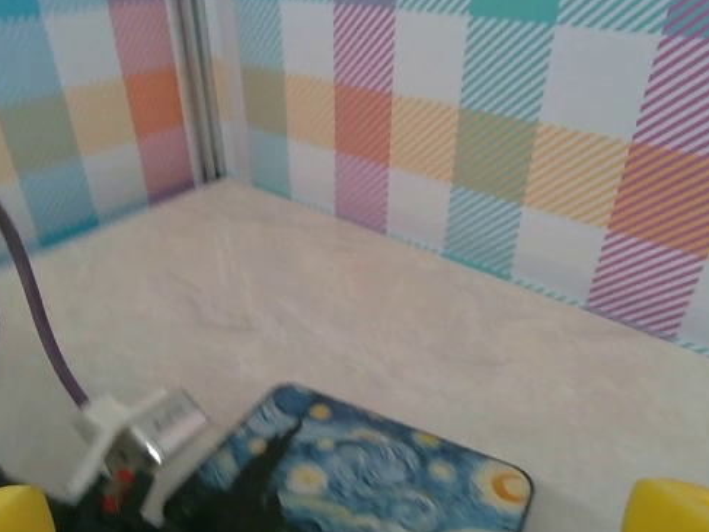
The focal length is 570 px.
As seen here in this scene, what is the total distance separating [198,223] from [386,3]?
0.352 meters

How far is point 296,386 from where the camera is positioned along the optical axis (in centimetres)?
38.2

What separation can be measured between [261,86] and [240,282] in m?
0.315

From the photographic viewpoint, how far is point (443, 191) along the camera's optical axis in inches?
26.44

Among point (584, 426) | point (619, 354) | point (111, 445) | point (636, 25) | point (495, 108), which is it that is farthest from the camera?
point (495, 108)

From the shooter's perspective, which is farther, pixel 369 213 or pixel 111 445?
pixel 369 213

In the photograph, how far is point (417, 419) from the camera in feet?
1.501

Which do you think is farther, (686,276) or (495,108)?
(495,108)

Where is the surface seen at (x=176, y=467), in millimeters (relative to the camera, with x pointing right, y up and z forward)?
(-133, -151, 414)

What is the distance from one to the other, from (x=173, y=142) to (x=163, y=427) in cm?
68.7

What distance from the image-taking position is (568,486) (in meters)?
0.404

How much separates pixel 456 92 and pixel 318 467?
1.427 feet

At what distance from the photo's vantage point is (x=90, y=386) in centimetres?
48.6

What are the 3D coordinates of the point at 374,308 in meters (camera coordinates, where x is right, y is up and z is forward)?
(0.021, -0.044, 0.589)

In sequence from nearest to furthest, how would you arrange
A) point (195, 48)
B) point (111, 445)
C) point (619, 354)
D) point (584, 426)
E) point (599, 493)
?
point (111, 445) < point (599, 493) < point (584, 426) < point (619, 354) < point (195, 48)

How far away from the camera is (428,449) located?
33.7cm

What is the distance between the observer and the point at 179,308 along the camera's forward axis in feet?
1.930

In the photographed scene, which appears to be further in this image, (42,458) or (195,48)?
(195,48)

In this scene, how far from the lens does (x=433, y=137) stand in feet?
2.144

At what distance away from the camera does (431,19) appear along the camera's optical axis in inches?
23.64

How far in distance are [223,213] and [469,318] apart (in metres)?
0.380

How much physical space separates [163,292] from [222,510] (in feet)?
1.181

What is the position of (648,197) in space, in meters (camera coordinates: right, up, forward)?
(0.265, 0.061, 0.532)
